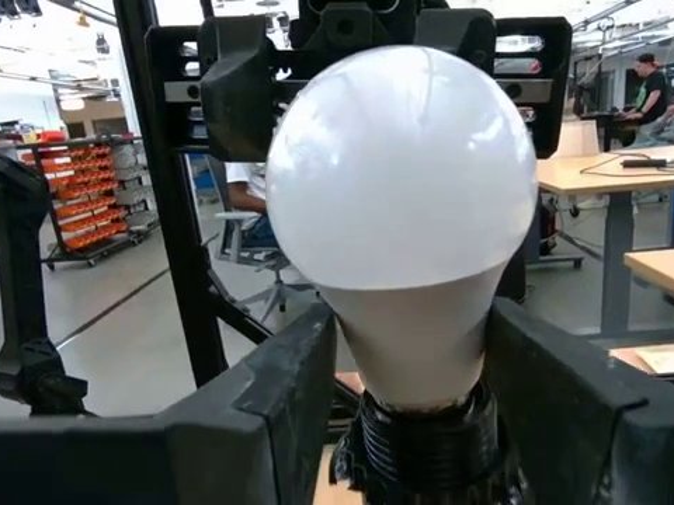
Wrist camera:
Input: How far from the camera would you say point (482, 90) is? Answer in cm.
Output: Approx. 8.1 centimeters.
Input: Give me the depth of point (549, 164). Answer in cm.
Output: Approx. 224.8 centimeters.
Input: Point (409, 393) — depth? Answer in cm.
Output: Approx. 9.9 centimeters.
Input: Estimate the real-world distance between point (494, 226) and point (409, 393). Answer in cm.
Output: Approx. 4.3 centimeters.
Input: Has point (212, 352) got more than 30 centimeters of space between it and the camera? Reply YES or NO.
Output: YES.
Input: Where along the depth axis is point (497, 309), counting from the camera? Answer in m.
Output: Approx. 0.097 meters.
